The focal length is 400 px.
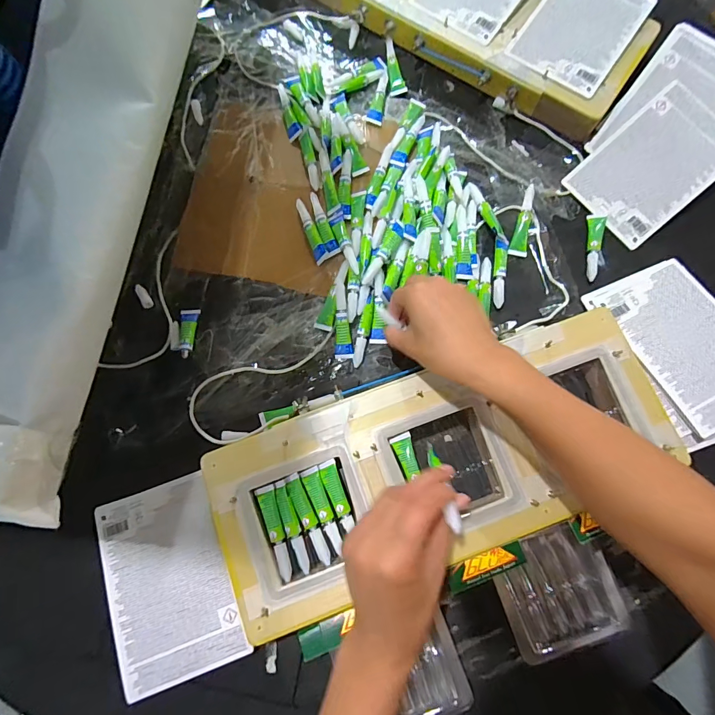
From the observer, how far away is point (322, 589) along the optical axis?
349mm

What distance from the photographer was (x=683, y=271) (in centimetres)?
43.6

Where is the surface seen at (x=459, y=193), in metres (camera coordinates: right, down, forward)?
(0.114, -0.184, 0.444)

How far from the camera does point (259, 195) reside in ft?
1.496

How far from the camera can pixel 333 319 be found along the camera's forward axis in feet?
1.377

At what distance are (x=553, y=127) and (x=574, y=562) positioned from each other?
1.605 ft

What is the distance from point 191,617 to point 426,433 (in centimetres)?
27.9

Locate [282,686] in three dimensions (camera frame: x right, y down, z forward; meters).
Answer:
(-0.068, 0.297, 0.357)

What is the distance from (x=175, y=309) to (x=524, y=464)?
39.2 cm

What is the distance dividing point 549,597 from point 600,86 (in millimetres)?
551

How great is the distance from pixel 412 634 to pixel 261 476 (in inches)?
7.02

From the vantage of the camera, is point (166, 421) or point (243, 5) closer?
point (166, 421)

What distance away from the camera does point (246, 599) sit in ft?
1.111

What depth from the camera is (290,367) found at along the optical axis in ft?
1.385

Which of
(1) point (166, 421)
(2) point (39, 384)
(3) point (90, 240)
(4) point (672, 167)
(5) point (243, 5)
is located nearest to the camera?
(2) point (39, 384)

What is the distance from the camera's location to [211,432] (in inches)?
15.79

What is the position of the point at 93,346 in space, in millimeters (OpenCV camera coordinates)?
(-196, -8, 294)

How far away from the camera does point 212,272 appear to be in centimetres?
44.6

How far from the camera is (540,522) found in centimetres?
35.3

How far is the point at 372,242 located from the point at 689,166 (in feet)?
1.219

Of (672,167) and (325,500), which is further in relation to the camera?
(672,167)

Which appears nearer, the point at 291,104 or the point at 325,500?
the point at 325,500

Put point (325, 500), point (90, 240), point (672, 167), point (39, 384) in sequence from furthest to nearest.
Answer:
point (672, 167)
point (325, 500)
point (90, 240)
point (39, 384)
